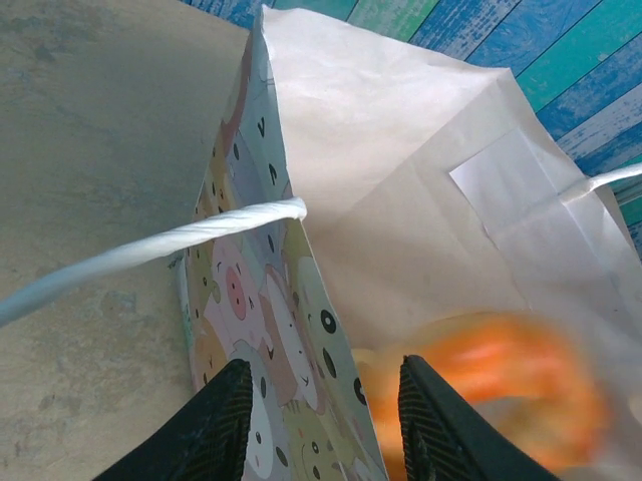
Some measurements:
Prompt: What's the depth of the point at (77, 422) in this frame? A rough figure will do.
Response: About 27 centimeters

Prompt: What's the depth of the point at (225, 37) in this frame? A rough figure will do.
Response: About 48 centimeters

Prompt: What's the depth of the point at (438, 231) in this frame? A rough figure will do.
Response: About 23 centimeters

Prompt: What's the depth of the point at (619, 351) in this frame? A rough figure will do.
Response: About 16 centimeters

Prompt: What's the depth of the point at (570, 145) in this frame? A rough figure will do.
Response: About 75 centimeters

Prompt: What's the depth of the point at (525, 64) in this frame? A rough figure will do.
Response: About 59 centimeters

